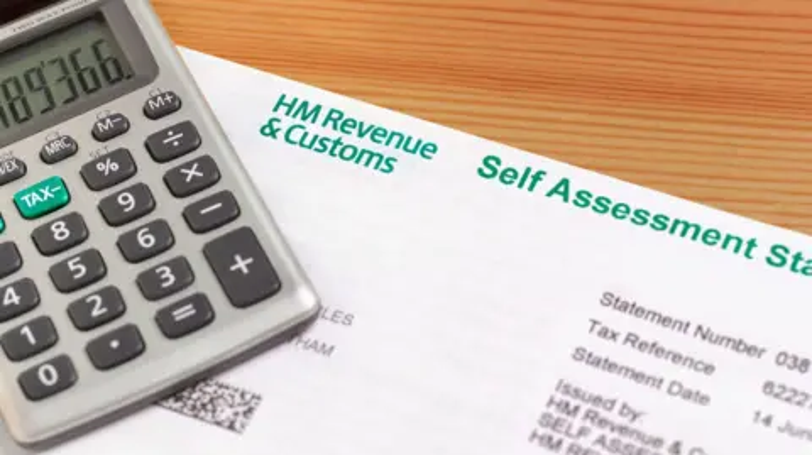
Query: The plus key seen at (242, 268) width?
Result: For the plus key seen at (242, 268), the width is 0.9 centimeters.
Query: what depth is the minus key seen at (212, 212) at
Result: From where the picture was taken, the minus key seen at (212, 212) is about 28.2 centimeters away.
